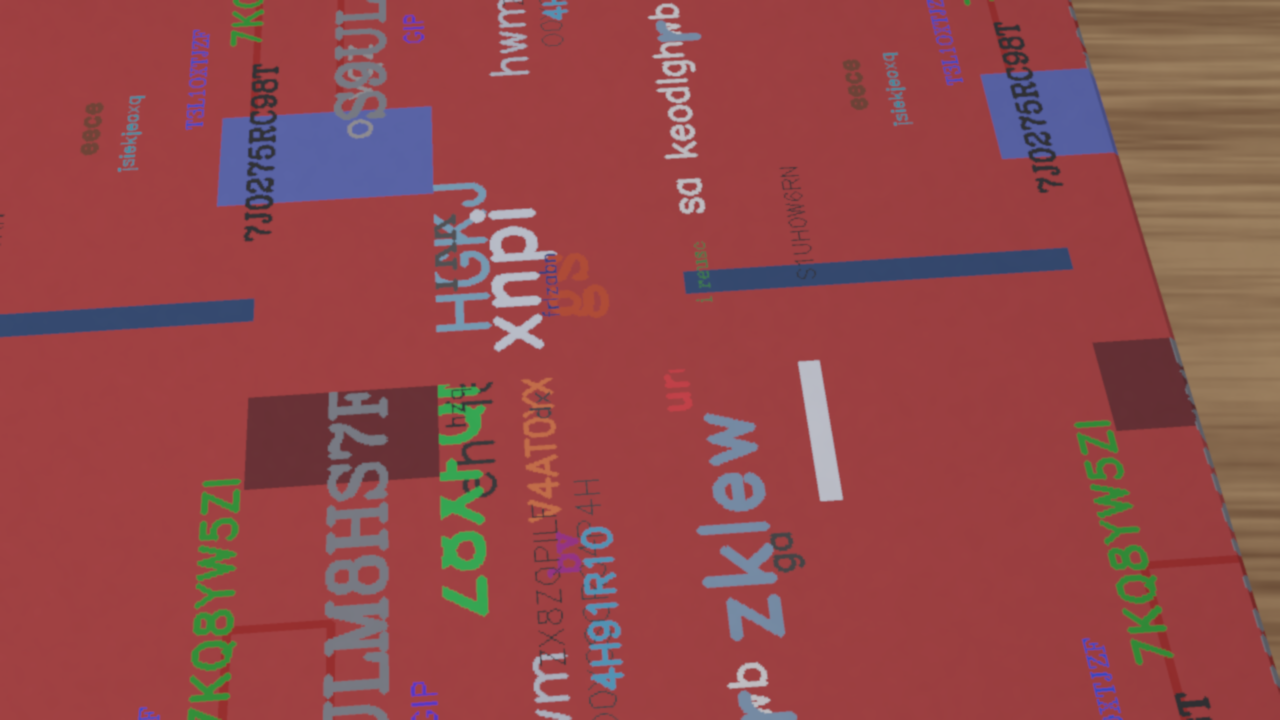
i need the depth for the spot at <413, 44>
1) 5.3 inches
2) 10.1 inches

2) 10.1 inches

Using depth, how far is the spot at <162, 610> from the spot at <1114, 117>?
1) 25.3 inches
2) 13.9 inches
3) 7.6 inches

3) 7.6 inches

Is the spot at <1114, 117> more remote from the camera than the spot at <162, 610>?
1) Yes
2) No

1) Yes

